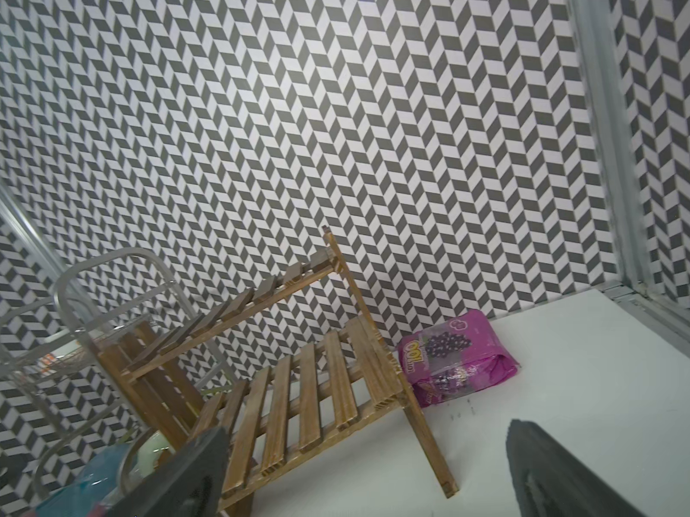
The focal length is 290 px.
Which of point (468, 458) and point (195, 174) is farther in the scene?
point (195, 174)

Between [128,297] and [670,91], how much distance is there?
1004mm

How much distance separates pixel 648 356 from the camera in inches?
14.40

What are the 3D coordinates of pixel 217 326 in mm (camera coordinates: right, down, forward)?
(-138, 70, 310)

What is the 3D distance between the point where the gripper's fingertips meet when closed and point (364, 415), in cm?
19.3

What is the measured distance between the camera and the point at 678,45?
327mm

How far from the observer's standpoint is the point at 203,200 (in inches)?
23.18

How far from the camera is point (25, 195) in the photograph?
2.115 feet

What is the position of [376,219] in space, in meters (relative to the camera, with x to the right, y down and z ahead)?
(0.062, -0.067, 0.553)

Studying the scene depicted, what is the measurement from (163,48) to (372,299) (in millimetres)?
570

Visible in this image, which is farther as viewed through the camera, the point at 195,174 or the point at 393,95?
the point at 195,174

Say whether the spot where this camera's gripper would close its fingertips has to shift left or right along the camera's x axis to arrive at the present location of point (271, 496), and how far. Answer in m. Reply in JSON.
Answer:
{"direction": "left", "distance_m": 0.109}

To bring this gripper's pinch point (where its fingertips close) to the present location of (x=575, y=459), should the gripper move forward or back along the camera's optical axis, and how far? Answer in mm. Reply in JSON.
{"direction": "back", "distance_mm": 23}

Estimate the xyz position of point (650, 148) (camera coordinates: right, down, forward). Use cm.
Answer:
(42.4, -14.4, 41.1)

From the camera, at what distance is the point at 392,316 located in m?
0.609

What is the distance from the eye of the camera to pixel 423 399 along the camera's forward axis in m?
0.437

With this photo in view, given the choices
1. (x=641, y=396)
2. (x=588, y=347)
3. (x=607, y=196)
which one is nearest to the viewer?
(x=641, y=396)

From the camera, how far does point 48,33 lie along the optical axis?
524 millimetres

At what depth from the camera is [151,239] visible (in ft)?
2.097

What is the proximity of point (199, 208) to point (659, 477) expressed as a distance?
28.87 inches

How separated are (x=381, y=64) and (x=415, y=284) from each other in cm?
36.4

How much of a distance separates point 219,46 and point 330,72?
0.195 m

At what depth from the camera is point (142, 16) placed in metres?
0.501

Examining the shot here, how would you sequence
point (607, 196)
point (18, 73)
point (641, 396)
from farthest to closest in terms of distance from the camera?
1. point (18, 73)
2. point (607, 196)
3. point (641, 396)

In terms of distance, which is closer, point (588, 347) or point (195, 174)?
point (588, 347)

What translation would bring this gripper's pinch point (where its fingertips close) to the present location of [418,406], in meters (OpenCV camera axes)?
(0.073, 0.090, 0.205)

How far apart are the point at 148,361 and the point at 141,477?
0.678 ft
